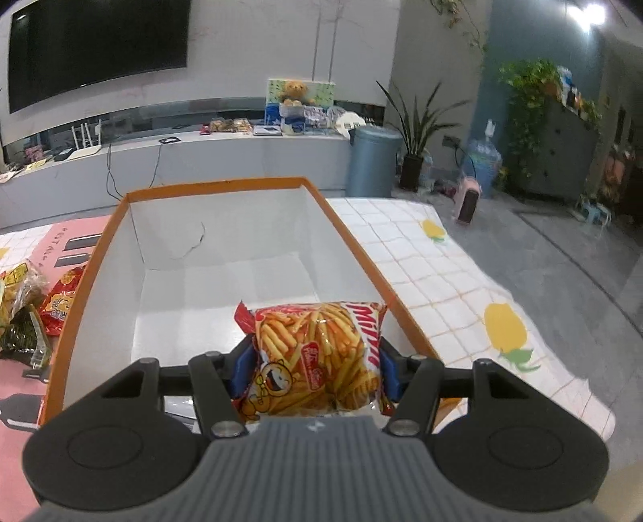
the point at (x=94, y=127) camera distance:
1182 mm.
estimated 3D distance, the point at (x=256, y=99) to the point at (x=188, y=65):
445 mm.
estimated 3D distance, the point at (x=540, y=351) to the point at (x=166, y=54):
1746 mm.
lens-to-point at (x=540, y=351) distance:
289 mm.
